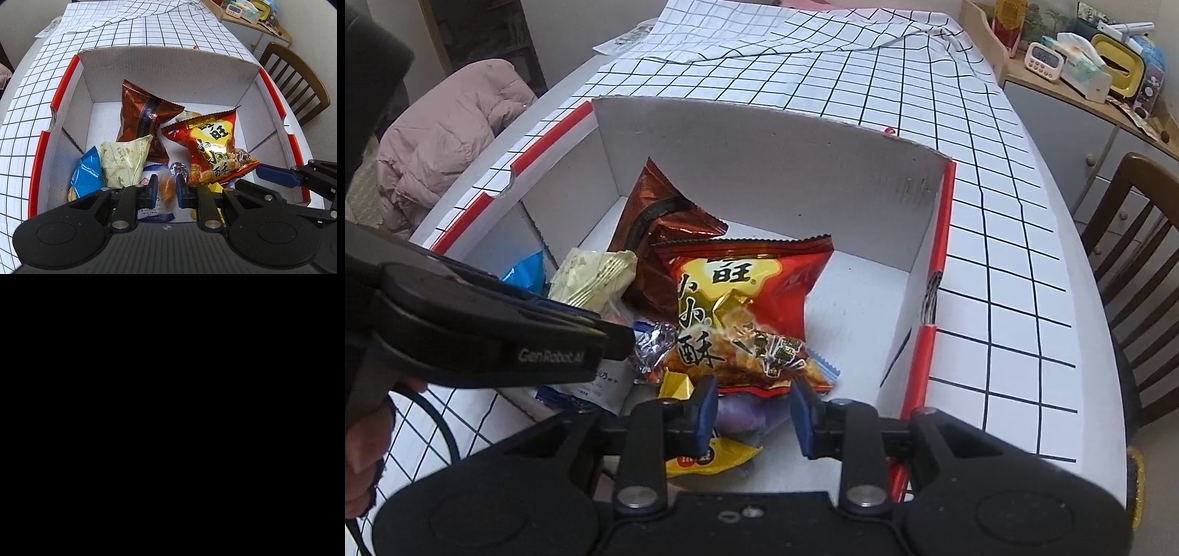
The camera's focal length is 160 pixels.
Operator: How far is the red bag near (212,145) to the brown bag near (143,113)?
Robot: Just about 8.7 cm.
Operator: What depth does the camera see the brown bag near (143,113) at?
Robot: Estimated at 18.6 cm.
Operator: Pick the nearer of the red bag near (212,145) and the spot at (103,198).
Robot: That would be the spot at (103,198).
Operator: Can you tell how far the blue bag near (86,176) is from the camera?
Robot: Its depth is about 14.9 cm.
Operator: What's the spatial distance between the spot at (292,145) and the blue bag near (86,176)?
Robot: Straight line: 24.2 cm.
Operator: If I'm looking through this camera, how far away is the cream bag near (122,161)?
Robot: 15.8 cm.
